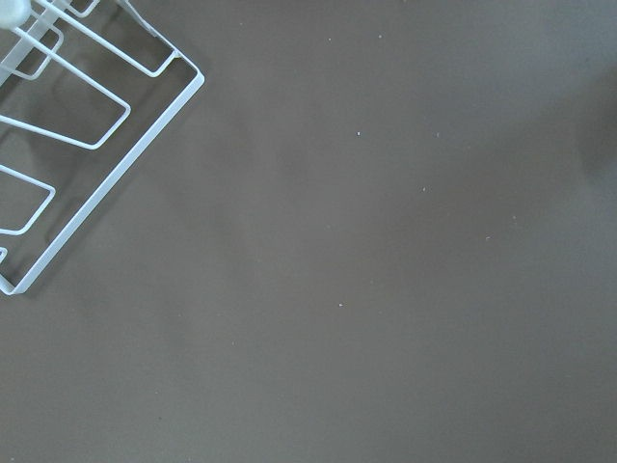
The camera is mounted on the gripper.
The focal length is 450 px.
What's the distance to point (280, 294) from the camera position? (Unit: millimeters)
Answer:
The depth is 346mm.
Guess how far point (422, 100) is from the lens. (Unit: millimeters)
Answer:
346mm, roughly.
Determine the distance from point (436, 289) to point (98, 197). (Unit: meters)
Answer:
They're about 0.273m apart.
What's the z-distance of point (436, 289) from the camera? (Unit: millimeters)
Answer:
It's roughly 340mm from the lens.
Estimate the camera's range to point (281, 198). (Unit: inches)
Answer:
13.7in or so.
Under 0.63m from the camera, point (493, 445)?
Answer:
Yep.
